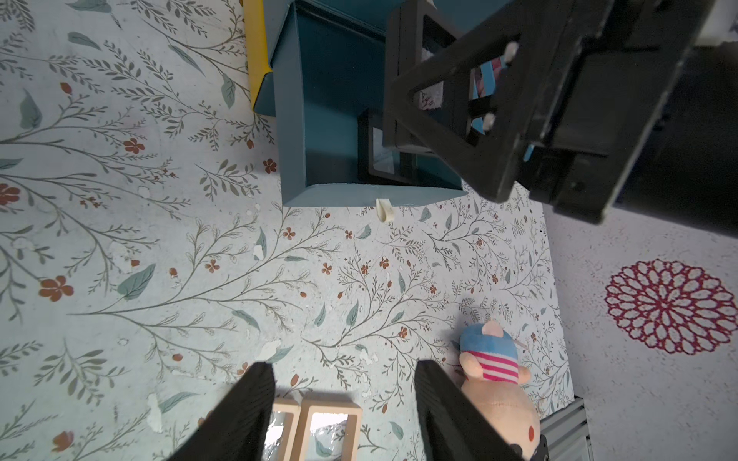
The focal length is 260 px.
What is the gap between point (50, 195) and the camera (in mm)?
205

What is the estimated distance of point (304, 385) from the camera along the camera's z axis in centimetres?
28.0

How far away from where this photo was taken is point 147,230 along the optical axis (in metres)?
0.233

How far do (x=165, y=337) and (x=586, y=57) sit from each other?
314 mm

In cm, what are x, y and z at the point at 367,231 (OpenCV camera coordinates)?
(2.2, 0.4, 35.6)

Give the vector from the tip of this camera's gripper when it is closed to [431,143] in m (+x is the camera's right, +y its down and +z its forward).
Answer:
(0.035, -0.085, 0.017)

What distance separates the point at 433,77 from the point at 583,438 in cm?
84.0

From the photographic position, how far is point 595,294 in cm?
60.6

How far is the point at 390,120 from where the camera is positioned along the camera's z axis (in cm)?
14.5

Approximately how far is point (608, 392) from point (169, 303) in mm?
873

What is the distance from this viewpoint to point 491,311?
473mm

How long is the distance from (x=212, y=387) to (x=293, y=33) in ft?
0.957

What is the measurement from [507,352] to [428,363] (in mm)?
372

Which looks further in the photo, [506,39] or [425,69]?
[425,69]

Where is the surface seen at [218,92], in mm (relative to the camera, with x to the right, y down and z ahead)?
(-146, -141, 284)

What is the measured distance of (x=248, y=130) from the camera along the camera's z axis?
0.294 metres

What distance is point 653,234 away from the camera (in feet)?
1.763

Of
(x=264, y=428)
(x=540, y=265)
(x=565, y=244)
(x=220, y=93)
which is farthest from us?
(x=565, y=244)

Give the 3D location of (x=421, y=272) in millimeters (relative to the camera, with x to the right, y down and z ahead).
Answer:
(109, 65, 397)

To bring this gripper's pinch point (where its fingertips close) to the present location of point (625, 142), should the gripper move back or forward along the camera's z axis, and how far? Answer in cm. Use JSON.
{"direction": "back", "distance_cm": 1.9}

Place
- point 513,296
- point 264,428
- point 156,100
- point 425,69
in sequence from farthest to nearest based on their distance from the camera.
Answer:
point 513,296
point 156,100
point 425,69
point 264,428

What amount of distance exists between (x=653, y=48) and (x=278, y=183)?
0.286 meters

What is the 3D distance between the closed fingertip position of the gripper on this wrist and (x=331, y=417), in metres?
0.246

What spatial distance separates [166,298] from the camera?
232 millimetres

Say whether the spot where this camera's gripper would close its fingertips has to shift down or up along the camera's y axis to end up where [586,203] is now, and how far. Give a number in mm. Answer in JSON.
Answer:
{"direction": "up", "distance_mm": 58}

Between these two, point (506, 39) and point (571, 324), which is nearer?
point (506, 39)

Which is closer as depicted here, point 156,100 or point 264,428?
point 264,428
